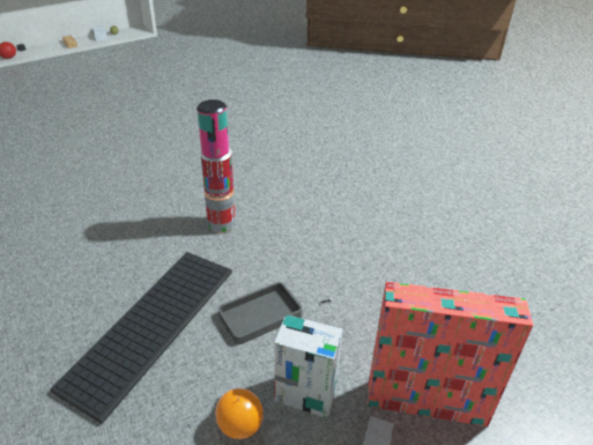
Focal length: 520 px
Pick the nearer of the surface at (215, 220) and the keyboard @ (140, 338). Answer in JSON.
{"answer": "keyboard @ (140, 338)"}
Of the two, the surface at (421, 379) and the tray @ (259, 312), which is closest to the camera? Answer in JSON.
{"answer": "surface at (421, 379)"}
what is the distance from camera to the can @ (213, 128) minus the distance to the surface at (317, 409)
I need it in centimeters. Answer in JSON.
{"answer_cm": 20.0}
